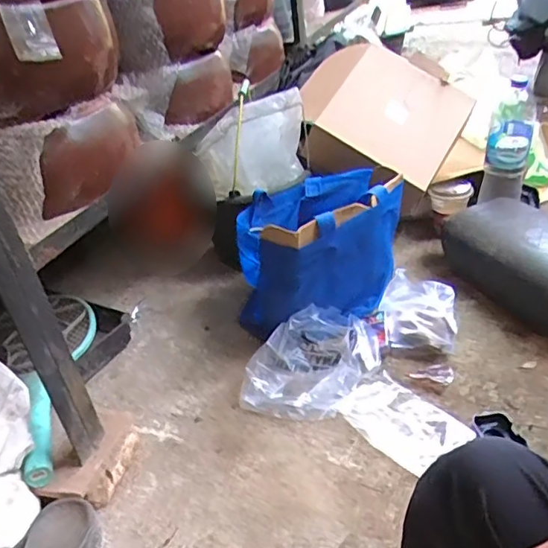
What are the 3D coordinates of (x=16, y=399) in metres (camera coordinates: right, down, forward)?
(-0.332, 0.162, 0.711)

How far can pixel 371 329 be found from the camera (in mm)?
916

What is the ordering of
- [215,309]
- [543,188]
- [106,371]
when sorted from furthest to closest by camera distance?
[543,188], [215,309], [106,371]

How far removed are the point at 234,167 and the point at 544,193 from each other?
29.37 inches

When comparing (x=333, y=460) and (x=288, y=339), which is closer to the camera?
(x=333, y=460)

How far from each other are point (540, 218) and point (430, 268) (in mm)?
224

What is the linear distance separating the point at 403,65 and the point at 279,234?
58.0 centimetres

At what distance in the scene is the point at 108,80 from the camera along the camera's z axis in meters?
0.84

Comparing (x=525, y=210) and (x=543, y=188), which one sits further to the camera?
(x=543, y=188)

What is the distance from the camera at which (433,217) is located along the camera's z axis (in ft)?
3.91

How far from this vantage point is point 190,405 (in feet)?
2.91

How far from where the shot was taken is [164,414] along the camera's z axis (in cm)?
87.6

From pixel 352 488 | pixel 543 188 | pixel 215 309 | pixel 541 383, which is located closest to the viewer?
pixel 352 488

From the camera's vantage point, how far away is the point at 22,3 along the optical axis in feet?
2.13

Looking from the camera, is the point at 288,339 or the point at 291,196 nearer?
the point at 288,339

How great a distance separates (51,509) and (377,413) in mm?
465

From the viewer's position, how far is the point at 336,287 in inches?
36.83

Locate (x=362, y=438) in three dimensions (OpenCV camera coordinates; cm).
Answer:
(12.7, 23.5, 78.0)

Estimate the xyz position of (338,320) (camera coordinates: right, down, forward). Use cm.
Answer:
(11.0, 7.9, 93.2)

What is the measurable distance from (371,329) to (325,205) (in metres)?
0.26

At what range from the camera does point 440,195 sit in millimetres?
1184

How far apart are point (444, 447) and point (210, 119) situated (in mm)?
745

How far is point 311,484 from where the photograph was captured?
0.73m
